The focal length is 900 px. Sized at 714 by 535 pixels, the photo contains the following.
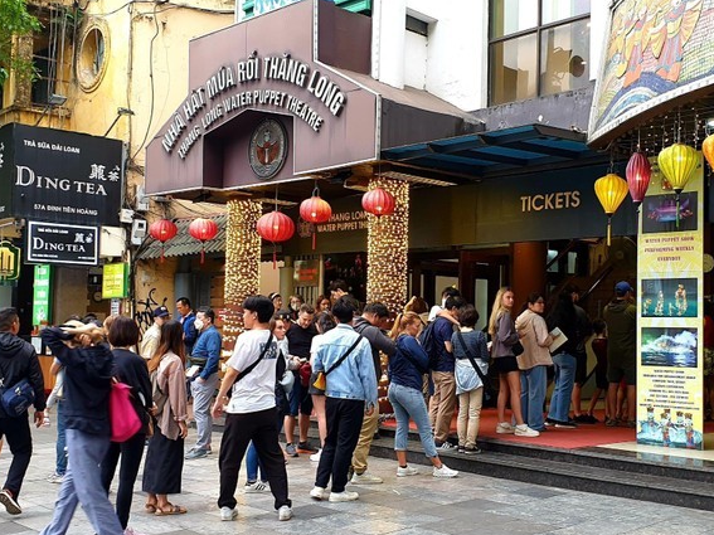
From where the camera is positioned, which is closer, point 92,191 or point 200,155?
point 200,155

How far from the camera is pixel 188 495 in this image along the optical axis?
8.47m

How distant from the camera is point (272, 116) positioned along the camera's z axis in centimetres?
1329

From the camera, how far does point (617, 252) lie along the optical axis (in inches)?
588

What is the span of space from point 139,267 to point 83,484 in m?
12.1

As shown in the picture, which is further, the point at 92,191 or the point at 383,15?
the point at 92,191

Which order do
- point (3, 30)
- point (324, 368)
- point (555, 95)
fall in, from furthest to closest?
point (3, 30) → point (555, 95) → point (324, 368)

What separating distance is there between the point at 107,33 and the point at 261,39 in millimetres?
6743

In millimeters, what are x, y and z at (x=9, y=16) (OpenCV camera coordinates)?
(-6225, -4492, 15805)

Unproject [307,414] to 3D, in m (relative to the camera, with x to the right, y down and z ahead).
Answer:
(-0.60, 1.78, 10.83)

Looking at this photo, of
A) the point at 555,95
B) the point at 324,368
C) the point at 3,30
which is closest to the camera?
the point at 324,368

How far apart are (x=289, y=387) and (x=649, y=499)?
12.5 feet

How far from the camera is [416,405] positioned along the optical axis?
8.91 meters

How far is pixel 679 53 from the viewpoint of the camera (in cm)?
781

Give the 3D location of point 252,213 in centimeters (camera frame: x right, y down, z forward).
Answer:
(-172, -89, 1469)

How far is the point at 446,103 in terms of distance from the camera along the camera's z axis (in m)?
12.8

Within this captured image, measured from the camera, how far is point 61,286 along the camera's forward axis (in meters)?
18.3

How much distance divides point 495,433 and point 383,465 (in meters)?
1.52

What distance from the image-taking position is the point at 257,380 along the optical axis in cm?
738

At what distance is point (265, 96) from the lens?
12823mm

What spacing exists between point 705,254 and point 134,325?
7727 mm

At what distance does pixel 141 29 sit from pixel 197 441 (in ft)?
32.1
